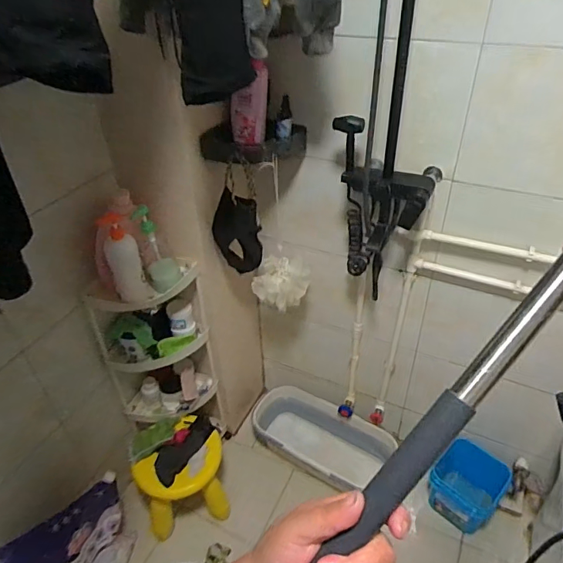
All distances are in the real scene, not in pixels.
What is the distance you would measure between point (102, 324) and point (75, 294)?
115 mm

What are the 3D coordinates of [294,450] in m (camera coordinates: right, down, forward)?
(0.050, 0.662, 1.784)

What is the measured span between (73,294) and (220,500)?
0.794 m

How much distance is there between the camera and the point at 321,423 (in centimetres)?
178.6

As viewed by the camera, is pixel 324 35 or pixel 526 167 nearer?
pixel 324 35

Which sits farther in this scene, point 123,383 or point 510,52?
point 123,383

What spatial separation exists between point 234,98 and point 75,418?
988 millimetres

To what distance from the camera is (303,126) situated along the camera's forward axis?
1.197 m

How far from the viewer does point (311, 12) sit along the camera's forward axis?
806mm

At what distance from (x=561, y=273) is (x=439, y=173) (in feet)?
2.822

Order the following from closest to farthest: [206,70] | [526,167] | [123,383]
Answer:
[206,70]
[526,167]
[123,383]

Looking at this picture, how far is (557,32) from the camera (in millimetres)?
867

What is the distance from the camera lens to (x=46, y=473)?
1245 millimetres

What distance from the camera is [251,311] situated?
1.680 meters

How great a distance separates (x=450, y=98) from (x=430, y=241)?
0.367 meters

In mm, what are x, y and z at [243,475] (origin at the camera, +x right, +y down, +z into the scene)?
(-148, 753, 1771)

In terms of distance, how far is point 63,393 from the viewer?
125.0 cm

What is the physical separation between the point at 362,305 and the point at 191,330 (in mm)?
552

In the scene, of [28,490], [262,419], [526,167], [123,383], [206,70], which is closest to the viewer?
[206,70]

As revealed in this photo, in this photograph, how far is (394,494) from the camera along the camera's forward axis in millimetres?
331

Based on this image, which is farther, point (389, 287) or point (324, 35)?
point (389, 287)

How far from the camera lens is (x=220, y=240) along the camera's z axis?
1.281 metres

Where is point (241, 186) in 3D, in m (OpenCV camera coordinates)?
(-0.103, -0.241, 1.157)
